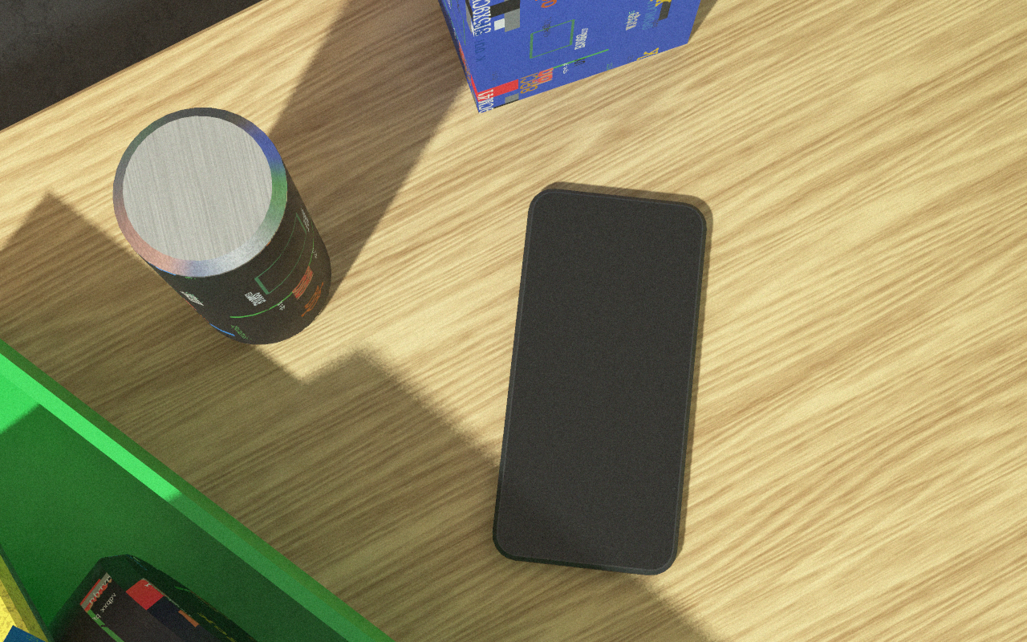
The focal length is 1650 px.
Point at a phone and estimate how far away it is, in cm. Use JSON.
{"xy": [600, 383], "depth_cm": 61.4}
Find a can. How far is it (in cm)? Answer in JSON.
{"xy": [223, 224], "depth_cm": 49.6}
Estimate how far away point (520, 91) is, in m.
0.632
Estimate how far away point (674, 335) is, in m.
0.617
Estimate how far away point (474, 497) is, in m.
0.615
